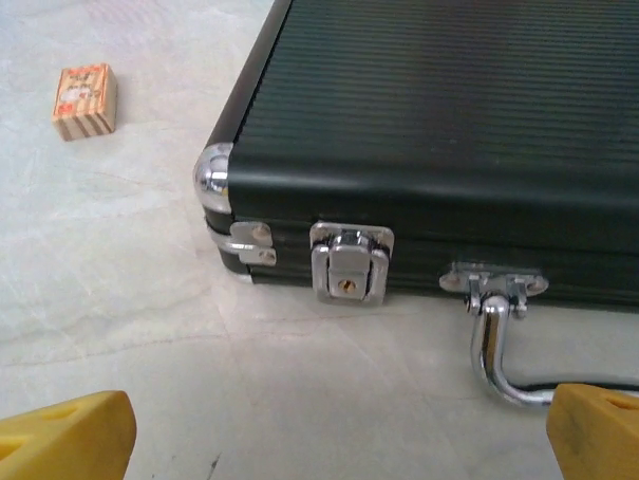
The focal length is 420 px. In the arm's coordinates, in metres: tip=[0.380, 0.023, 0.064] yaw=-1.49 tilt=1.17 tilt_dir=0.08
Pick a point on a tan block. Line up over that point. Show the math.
Tan block: at (86, 105)
Where the gripper would land: (338, 470)
Offset right in the picture ≈ -0.145 m
Offset up in the picture ≈ 0.187 m
Picture right, in the arm's axes = (cos(yaw), sin(yaw)) = (cos(-1.49), sin(-1.49)) = (0.081, -0.997)
Picture up, in the arm's axes = (-sin(yaw), cos(yaw)) = (0.997, 0.081)
Move = offset right * picture right + offset up * picture up = -0.145 * (0.081, -0.997) + 0.187 * (0.997, 0.081) = (0.175, 0.160) m
New position = tip + move = (0.380, 0.023) + (0.175, 0.160) = (0.555, 0.183) m
Distance to move = sqrt(0.175^2 + 0.160^2) = 0.237 m
Lined up already (within 0.02 m)? 0.237 >= 0.02, so no
